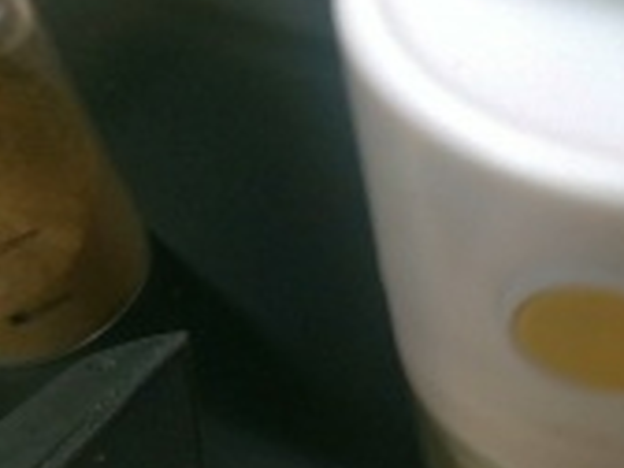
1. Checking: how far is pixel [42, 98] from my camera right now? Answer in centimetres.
Roughly 16.3 centimetres.
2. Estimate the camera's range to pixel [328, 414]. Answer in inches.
6.7 inches.
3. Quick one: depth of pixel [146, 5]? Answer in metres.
Close to 0.286 metres.
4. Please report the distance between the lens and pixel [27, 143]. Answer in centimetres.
16.1 centimetres.
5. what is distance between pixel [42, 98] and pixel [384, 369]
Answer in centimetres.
Approximately 8.4 centimetres.
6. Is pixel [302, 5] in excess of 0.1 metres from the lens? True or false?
True
